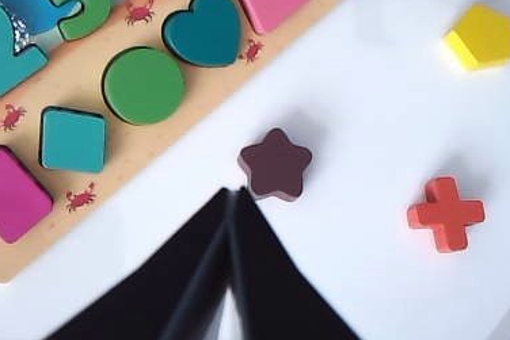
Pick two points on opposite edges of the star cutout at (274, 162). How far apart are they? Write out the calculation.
Physical span ≈ 2.9 cm
Endpoints: (260, 142), (298, 197)
Apparent span = sqrt((298 - 260)^2 + (197 - 142)^2) = 67 px
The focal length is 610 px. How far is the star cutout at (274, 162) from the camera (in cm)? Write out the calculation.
Depth = focal length * physical span / apparent span = 610 * 2.9 / 67 = 26.4 cm
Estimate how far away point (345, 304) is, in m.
0.269
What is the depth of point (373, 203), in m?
0.286
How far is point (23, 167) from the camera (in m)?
0.244
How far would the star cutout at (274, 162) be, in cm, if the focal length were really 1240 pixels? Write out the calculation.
Depth = focal length * physical span / apparent span = 1240 * 2.9 / 67 = 53.7 cm
